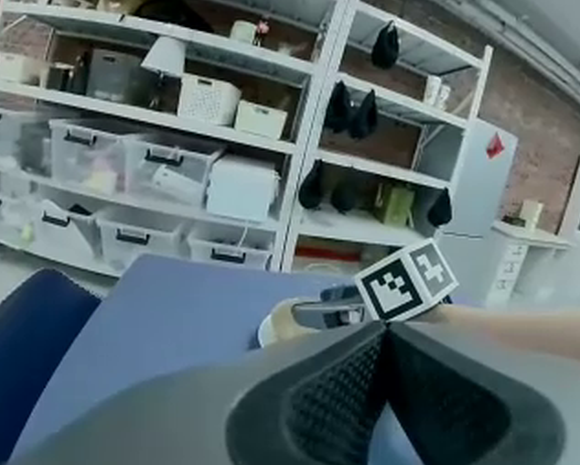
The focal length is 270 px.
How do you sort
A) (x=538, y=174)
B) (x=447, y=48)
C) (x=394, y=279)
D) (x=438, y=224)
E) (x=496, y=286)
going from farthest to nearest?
(x=538, y=174) → (x=496, y=286) → (x=438, y=224) → (x=447, y=48) → (x=394, y=279)

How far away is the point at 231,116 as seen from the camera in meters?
1.499

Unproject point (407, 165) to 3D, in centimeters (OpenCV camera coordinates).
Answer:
(94.3, -54.8, 207.1)

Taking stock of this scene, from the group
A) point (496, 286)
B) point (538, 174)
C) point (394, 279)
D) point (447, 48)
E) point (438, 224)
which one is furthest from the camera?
point (538, 174)

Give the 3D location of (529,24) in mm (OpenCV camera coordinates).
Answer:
(2188, -2042, 1516)

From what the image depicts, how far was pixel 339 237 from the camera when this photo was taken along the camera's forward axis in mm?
1580

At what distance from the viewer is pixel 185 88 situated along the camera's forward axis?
1.283m

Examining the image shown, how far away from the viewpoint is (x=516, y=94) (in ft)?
6.228

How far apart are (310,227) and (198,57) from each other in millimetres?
1348

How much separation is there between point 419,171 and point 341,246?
0.870m

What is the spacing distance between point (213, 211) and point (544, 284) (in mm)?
3222

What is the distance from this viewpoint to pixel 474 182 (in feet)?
5.093

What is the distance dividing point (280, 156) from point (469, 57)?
142.7 centimetres

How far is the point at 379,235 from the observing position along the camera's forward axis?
1628 millimetres

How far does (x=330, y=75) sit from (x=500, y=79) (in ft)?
6.503

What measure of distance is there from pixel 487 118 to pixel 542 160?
1.088 meters

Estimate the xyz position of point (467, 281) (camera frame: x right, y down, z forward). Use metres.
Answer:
(1.376, 0.436, 1.891)

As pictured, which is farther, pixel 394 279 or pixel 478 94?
pixel 478 94

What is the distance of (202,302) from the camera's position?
496 mm

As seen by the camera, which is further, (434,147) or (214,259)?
(434,147)

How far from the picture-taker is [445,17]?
1.634m

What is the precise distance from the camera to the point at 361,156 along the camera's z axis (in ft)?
6.640
